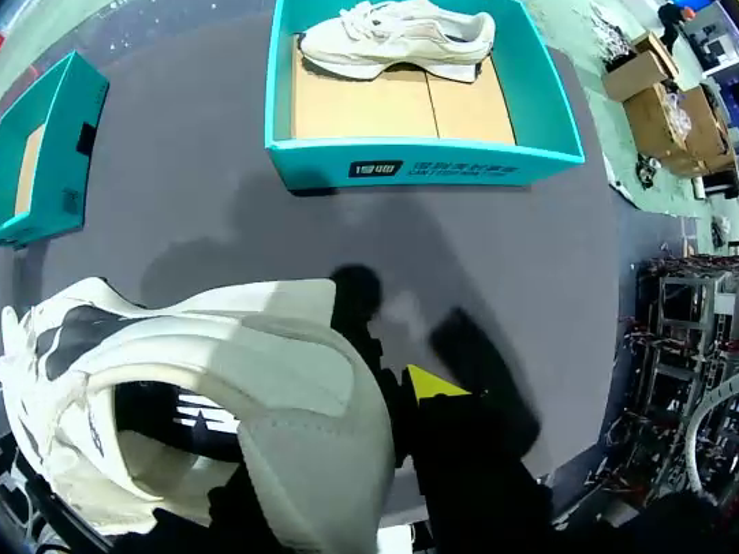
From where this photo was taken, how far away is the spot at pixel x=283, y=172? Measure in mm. Its depth is about 285mm.
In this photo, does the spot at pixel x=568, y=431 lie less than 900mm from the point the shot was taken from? Yes
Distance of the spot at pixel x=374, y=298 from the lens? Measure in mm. About 383mm.
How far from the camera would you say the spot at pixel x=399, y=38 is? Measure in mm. I'd say 280mm.
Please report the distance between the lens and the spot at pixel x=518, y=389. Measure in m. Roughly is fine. Approximately 0.42m.
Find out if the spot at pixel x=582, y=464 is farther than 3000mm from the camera No
